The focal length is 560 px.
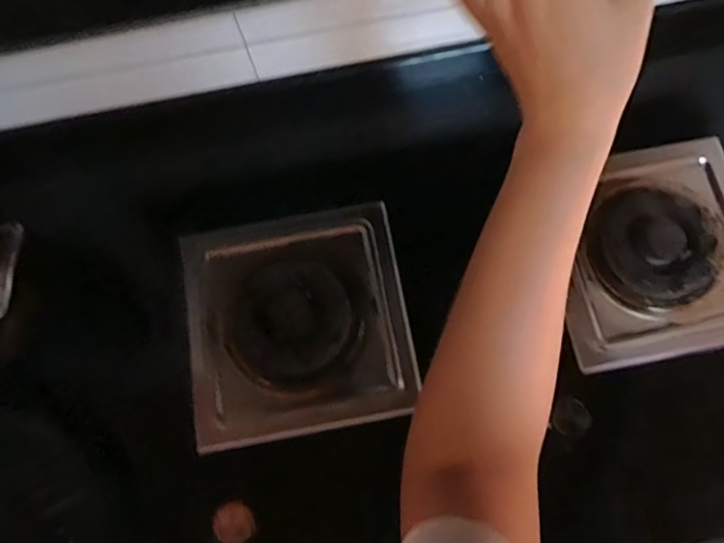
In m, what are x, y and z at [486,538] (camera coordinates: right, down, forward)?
(0.065, 0.139, 0.287)

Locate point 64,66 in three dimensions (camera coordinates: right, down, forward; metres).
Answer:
(-0.299, -0.206, 0.573)

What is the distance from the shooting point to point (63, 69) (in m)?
0.575

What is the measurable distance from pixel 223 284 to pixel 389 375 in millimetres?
201

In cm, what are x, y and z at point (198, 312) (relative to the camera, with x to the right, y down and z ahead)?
(-17.3, 4.3, 59.6)

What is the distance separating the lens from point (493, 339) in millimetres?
328

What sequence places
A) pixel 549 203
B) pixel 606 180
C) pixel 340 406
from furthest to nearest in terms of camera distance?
1. pixel 606 180
2. pixel 340 406
3. pixel 549 203

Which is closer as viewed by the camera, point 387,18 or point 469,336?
point 469,336

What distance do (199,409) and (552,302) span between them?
39.6 cm

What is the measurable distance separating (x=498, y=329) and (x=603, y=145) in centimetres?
11.8

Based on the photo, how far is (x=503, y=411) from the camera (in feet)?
1.058

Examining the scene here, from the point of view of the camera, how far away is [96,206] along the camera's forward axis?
744mm

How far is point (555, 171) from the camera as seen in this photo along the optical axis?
306mm

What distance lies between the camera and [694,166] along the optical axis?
0.611 metres

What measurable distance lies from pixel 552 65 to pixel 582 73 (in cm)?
1.6

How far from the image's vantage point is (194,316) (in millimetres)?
595

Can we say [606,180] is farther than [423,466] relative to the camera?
Yes

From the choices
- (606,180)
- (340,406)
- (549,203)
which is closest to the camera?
(549,203)

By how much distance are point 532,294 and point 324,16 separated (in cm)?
40.6

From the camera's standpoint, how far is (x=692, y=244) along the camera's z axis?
1.886ft

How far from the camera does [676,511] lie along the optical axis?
25.41 inches

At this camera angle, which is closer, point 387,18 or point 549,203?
point 549,203

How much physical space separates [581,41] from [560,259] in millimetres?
118
